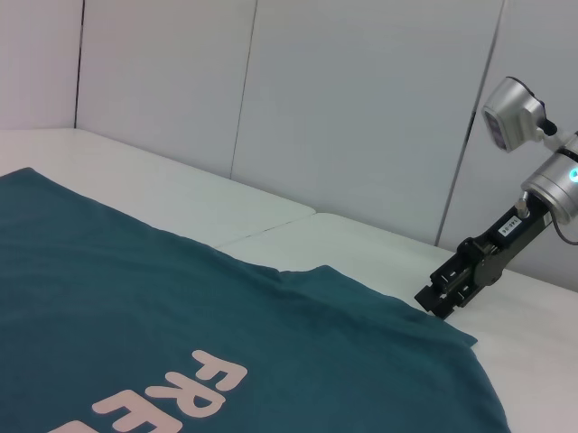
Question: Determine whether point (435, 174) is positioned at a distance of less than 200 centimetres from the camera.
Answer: Yes.

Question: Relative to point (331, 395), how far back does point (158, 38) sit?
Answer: 62.3 centimetres.

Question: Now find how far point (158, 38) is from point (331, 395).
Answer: 82.6 centimetres.

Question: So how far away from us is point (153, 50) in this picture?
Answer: 104.6 centimetres.

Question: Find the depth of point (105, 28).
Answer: 108.7 centimetres.

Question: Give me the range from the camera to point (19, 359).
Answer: 38.3 centimetres.

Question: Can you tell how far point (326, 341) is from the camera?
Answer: 48.5 centimetres.

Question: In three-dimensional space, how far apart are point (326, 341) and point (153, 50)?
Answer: 76.0 centimetres.

